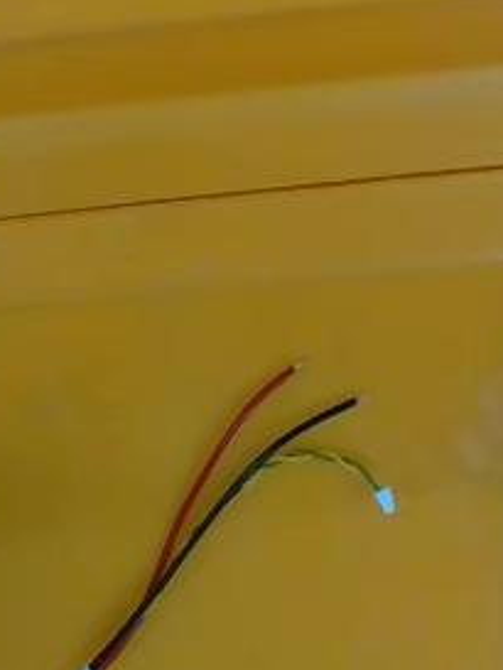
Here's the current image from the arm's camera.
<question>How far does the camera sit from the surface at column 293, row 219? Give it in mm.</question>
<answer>147 mm</answer>
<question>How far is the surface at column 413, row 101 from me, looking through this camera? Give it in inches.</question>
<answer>5.6 in</answer>
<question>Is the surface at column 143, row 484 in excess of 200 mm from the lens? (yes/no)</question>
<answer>yes</answer>
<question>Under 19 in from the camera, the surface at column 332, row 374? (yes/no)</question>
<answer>yes</answer>
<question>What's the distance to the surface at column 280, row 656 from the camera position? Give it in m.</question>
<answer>0.259 m</answer>
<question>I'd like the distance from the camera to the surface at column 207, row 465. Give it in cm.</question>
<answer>23.6 cm</answer>
